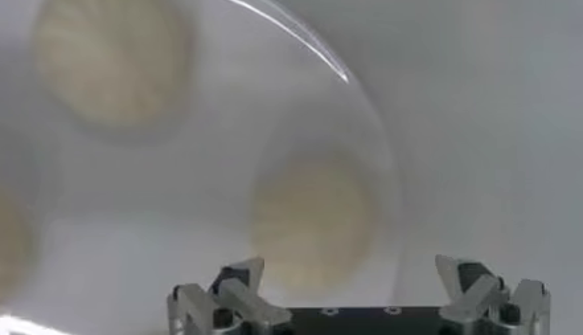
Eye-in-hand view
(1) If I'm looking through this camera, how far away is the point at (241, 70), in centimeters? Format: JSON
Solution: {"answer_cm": 28.5}
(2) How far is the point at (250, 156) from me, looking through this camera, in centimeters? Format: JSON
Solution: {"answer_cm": 28.8}
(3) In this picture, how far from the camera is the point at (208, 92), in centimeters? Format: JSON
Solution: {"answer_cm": 28.2}
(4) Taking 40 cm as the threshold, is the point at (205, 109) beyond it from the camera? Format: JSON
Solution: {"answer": false}
